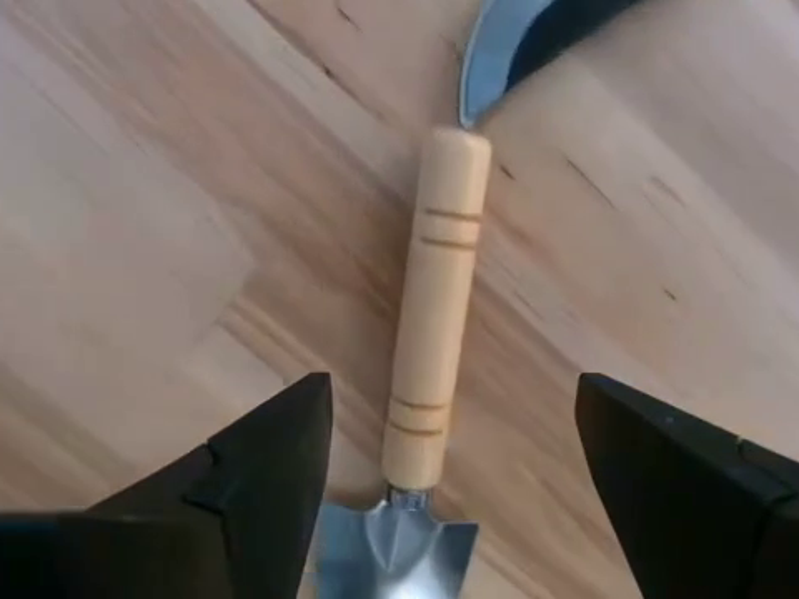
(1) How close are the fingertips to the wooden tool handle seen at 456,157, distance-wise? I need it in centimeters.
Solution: 5.9 cm.
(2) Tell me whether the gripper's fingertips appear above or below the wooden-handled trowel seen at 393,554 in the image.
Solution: Above.
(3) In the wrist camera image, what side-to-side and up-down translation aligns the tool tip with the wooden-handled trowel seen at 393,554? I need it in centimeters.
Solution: 1.7 cm left and 7.2 cm down.
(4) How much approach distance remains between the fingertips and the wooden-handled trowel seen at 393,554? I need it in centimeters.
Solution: 2.7 cm.
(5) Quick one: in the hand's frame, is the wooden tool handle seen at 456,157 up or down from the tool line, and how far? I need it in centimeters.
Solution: 4.1 cm up.
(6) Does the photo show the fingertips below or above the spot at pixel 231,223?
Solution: Below.
